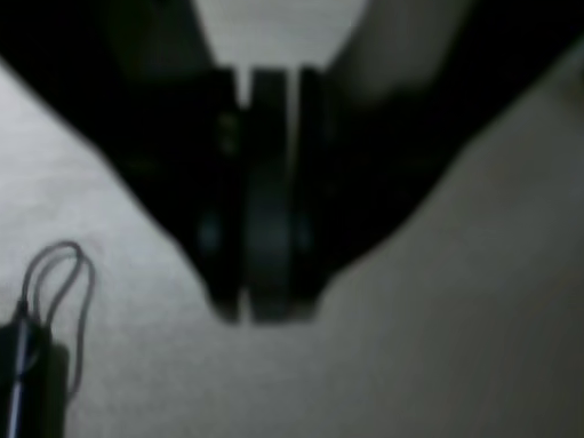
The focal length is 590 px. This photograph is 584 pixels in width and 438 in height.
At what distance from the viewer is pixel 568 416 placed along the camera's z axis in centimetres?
80.9

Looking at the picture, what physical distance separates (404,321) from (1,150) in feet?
2.12

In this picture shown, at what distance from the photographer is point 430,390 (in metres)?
0.80

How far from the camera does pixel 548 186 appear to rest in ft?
3.35

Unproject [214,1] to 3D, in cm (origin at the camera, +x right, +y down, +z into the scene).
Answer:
(-15.1, -41.5, 111.5)

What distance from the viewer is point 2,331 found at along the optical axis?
70.1 cm

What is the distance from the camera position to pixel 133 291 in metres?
0.81

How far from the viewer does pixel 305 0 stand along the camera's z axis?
1.15m

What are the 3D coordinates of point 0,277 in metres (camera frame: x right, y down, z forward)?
(-0.376, 0.076, 0.755)

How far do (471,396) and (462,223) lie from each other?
0.915 feet

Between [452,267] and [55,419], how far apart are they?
0.59 meters

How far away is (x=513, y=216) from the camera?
977 millimetres

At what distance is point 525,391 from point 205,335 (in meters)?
0.44

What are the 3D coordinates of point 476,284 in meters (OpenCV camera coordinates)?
(0.279, 0.101, 0.898)

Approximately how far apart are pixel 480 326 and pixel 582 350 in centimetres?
14.0

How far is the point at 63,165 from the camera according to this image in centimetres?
87.0

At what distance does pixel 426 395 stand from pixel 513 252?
28.9 cm

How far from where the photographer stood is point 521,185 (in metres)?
1.02
